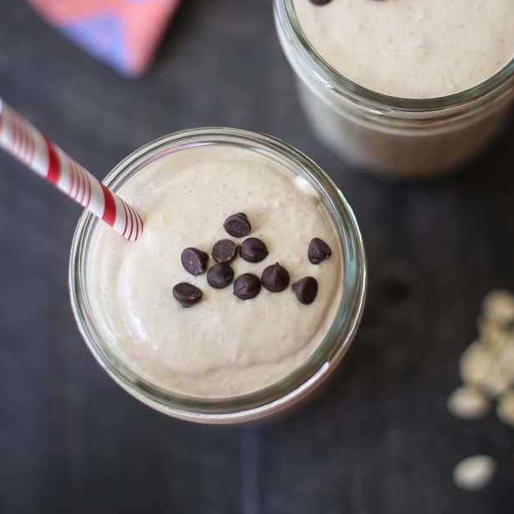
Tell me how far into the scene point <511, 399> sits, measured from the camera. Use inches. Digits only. 18.3
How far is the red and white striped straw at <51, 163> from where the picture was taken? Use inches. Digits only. 14.1
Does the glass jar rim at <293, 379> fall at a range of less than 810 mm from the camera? Yes
